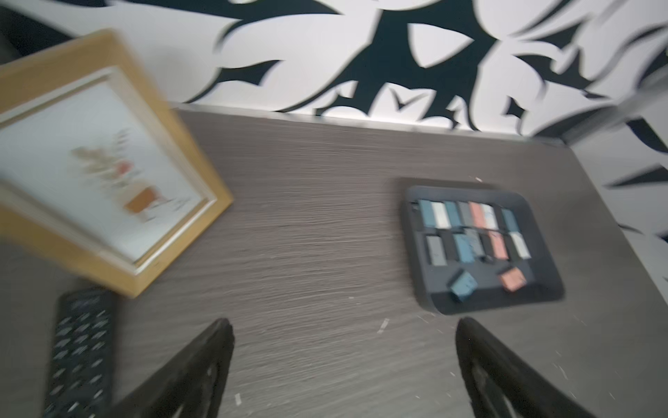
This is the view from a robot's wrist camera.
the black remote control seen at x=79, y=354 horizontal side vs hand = left
